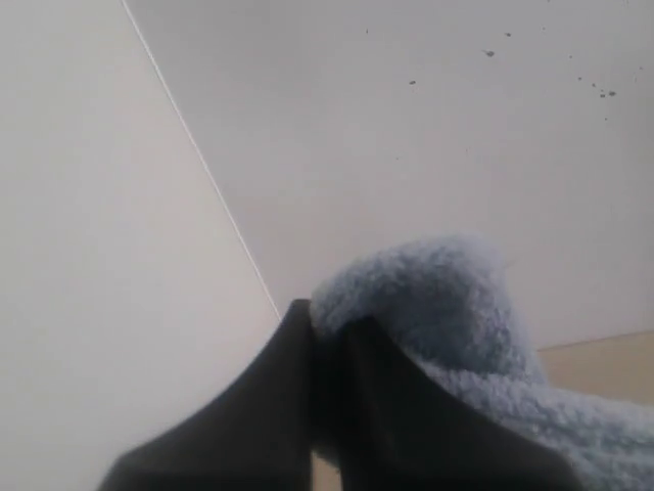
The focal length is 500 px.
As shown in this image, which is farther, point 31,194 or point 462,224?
point 462,224

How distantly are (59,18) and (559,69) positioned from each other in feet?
1.813

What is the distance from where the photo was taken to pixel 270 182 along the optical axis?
2.350 ft

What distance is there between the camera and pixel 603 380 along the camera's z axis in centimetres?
60.7

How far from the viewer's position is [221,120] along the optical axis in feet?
2.291

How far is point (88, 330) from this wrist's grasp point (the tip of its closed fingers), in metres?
0.428

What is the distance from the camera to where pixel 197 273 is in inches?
25.40

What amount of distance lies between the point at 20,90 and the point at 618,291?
0.720 metres

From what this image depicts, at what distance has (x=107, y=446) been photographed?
0.465 meters

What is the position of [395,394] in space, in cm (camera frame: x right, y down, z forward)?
(1.0, 2.5, 7.4)

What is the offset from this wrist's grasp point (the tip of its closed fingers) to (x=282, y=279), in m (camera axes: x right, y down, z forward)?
(-0.067, 0.057, 0.658)

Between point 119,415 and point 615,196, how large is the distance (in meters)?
0.598

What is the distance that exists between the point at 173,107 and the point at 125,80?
8.7 centimetres

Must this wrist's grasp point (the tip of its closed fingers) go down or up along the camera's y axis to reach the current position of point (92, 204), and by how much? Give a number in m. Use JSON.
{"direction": "up", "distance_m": 0.051}

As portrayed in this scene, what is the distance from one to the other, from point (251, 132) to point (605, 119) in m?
0.435

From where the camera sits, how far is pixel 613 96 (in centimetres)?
56.6

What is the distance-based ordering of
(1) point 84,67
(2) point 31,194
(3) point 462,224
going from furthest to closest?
(3) point 462,224 → (1) point 84,67 → (2) point 31,194

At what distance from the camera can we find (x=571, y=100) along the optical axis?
0.579 meters

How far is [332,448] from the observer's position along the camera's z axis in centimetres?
10.8

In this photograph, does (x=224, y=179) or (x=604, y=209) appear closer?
(x=604, y=209)

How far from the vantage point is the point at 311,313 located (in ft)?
0.345

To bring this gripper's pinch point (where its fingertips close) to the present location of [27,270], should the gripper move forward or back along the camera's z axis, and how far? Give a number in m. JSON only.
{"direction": "forward", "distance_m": 0.319}

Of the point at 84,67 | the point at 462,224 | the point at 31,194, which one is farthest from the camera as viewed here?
the point at 462,224

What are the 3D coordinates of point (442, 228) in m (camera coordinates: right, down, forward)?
(0.159, 0.008, 0.677)

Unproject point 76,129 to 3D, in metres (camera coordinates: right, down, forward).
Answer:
(-0.260, -0.097, 0.530)

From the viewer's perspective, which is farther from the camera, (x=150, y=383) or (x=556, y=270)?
(x=556, y=270)

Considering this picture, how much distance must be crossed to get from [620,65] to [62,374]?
0.637m
